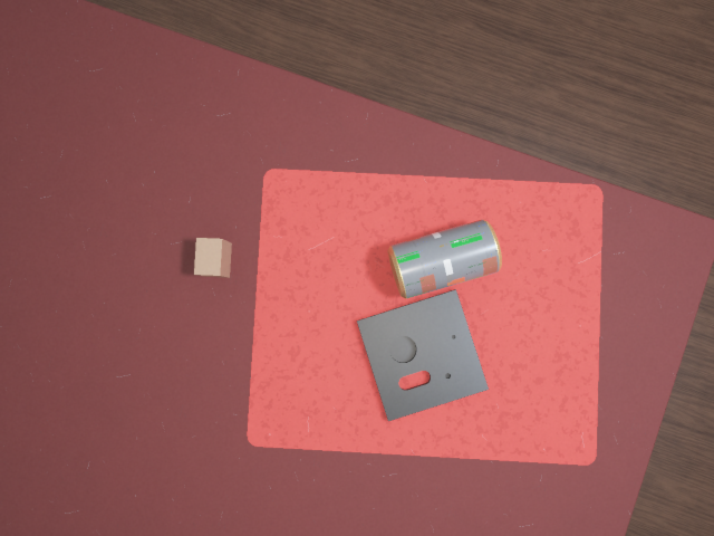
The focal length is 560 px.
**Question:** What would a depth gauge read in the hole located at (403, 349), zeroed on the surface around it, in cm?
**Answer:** 0.9 centimeters

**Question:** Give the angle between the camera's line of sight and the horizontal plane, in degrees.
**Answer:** 86°

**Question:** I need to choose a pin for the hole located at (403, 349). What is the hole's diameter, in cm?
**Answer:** 3.3 centimeters

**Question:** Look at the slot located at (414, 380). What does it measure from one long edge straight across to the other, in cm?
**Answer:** 1.7 centimeters

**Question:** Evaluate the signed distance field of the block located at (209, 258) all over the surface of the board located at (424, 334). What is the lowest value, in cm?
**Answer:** 16.8 centimeters

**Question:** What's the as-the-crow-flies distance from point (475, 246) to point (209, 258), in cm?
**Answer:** 30.9 centimeters

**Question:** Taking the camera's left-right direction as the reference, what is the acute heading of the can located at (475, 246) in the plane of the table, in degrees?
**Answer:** 16°

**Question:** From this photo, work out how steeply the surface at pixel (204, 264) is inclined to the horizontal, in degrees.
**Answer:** 0°

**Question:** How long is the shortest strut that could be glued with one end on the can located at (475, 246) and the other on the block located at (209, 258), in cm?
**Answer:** 19.5 centimeters

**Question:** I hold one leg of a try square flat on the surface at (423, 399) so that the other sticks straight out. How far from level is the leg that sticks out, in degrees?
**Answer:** 90°

